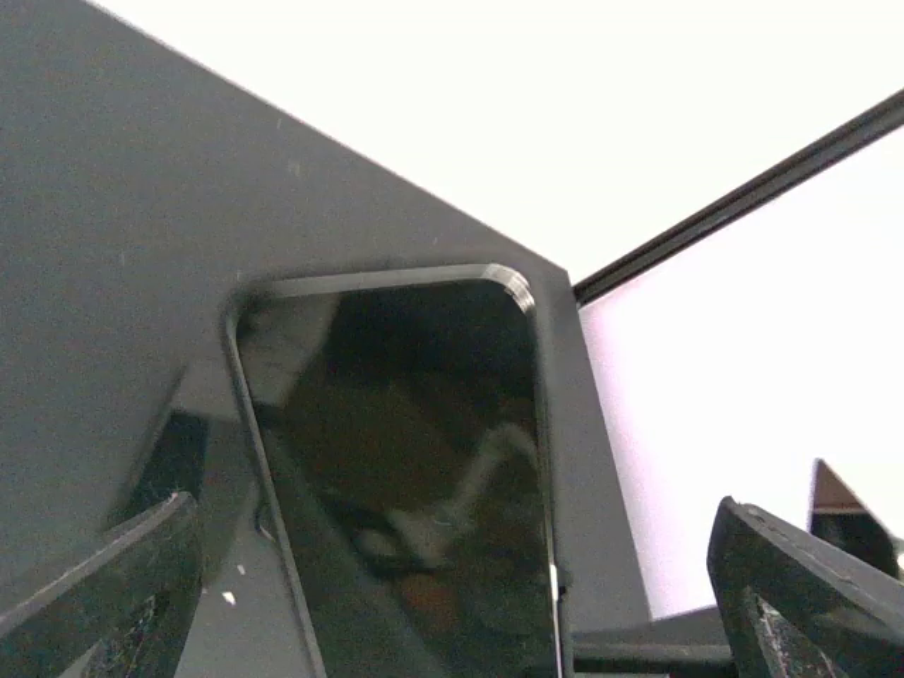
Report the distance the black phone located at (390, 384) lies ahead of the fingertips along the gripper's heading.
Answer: About 0.041 meters.
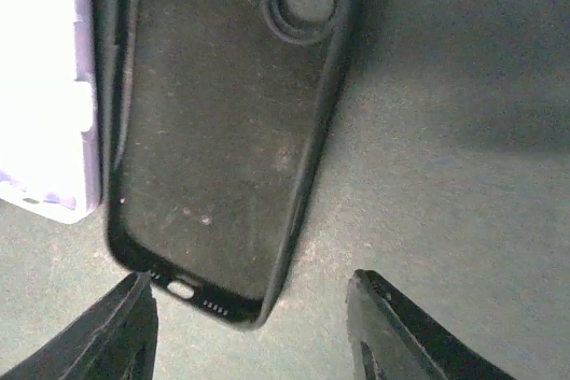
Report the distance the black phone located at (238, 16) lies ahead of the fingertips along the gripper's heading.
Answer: About 0.066 meters.
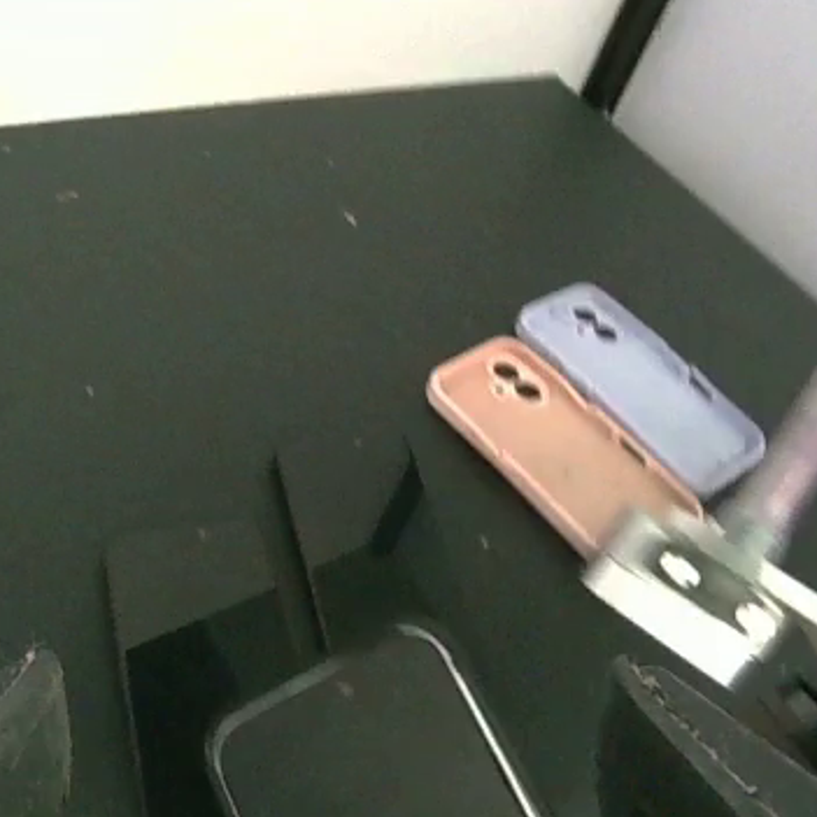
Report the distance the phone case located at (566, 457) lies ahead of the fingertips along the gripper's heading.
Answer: About 0.359 meters.
